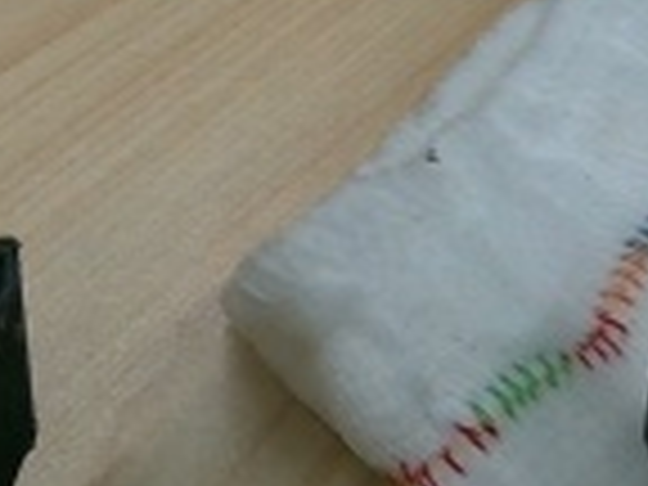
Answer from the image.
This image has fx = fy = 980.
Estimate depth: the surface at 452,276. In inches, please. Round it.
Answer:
4 inches
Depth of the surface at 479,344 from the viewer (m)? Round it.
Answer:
0.10 meters
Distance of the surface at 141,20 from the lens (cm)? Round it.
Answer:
15 centimeters
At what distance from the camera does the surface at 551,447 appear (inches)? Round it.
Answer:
4 inches
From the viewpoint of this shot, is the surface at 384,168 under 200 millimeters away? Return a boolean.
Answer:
true
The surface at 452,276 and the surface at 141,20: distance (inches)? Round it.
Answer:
3 inches
